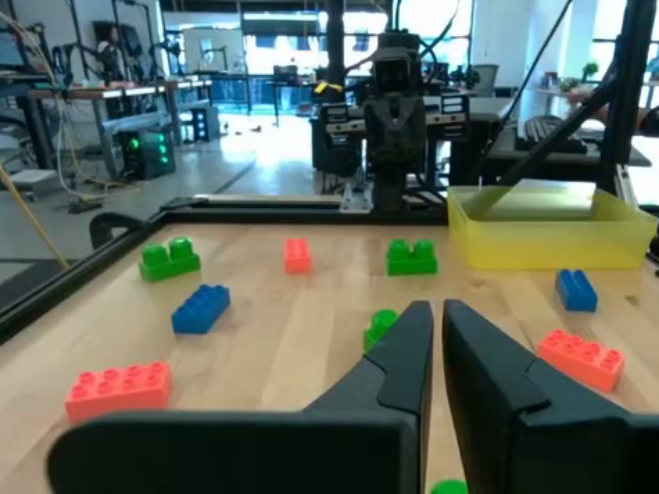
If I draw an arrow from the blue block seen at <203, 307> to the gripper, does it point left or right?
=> right
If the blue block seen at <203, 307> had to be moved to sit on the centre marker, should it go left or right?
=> right
